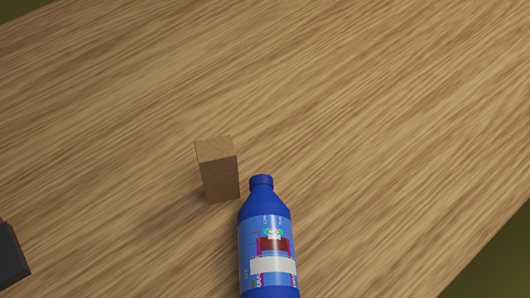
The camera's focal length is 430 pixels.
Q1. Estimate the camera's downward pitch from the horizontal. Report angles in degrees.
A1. approx. 56°

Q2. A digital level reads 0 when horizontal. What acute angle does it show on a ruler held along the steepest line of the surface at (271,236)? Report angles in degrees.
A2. approx. 9°

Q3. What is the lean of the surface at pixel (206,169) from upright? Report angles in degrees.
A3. approx. 0°

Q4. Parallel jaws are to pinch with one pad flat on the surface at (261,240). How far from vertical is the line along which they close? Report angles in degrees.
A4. approx. 11°

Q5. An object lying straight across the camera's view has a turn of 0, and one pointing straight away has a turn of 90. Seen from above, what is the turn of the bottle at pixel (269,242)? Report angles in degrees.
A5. approx. 86°

